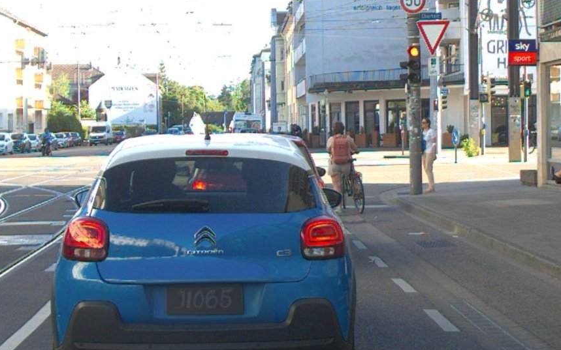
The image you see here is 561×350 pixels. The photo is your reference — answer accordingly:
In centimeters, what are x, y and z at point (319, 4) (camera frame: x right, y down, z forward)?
(277, -1143, 7369)

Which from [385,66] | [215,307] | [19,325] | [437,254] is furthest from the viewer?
[385,66]

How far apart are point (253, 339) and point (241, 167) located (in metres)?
0.87

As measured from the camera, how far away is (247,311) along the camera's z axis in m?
5.53

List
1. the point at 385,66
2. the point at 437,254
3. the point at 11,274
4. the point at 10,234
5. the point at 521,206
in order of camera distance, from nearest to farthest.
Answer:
the point at 11,274
the point at 437,254
the point at 10,234
the point at 521,206
the point at 385,66

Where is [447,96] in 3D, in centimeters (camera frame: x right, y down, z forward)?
(1075, -479, 6719)

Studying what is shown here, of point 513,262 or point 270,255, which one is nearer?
point 270,255

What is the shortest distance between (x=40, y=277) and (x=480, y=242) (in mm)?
6055

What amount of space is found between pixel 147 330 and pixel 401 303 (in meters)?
4.39

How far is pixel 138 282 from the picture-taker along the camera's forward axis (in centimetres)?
557

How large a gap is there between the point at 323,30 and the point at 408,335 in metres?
66.6

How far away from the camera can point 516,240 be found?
13.0m

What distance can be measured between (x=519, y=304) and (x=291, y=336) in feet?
13.9

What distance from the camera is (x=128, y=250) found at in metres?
5.60

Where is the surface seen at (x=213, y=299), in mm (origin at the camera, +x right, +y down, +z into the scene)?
(-345, 617, 5533)

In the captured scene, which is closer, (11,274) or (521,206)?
(11,274)

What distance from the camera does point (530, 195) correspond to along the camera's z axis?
20.2 meters

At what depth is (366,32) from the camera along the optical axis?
242 ft

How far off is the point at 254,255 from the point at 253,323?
340mm

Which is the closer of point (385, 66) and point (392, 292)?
point (392, 292)

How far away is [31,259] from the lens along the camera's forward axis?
12.6m

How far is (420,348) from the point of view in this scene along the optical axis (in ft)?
24.9

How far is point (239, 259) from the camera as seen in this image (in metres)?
5.62
